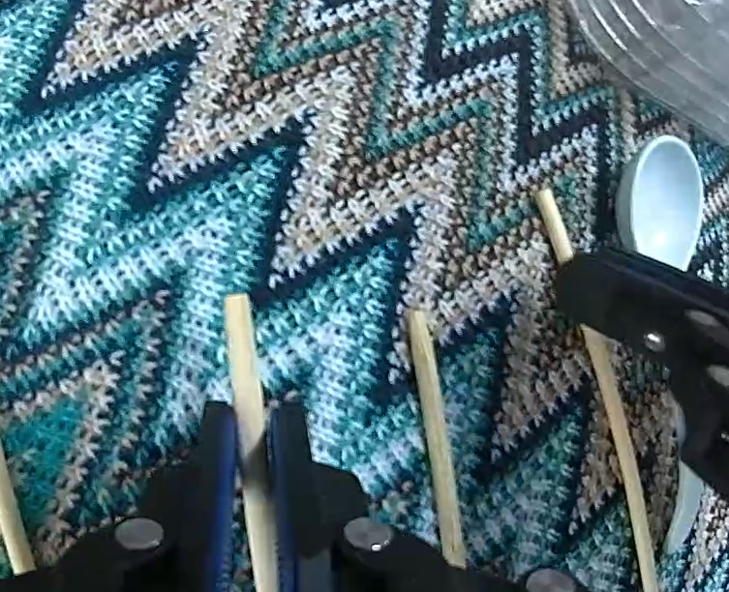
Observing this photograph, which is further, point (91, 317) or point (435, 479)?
point (435, 479)

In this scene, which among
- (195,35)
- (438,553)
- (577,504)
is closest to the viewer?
(438,553)

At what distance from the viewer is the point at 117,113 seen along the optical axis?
13.8 cm

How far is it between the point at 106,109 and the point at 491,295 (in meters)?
0.120

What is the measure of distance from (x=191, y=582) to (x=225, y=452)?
0.035 meters

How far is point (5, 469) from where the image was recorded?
0.113 metres

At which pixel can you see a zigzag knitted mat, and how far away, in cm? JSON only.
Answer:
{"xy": [167, 47], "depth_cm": 14.7}

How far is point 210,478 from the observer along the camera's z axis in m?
0.099

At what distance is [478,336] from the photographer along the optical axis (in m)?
0.170

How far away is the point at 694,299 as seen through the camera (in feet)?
0.450

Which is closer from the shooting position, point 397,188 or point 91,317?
point 91,317

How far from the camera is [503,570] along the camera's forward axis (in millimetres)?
161

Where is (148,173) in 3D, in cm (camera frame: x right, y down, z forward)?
(-5.4, -3.1, 14.0)

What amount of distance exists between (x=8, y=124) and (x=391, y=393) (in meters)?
0.122

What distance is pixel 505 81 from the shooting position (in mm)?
193

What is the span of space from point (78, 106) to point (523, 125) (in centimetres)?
14.1

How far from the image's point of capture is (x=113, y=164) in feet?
0.447

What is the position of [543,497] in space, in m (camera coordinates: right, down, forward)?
(0.057, 0.062, 0.170)
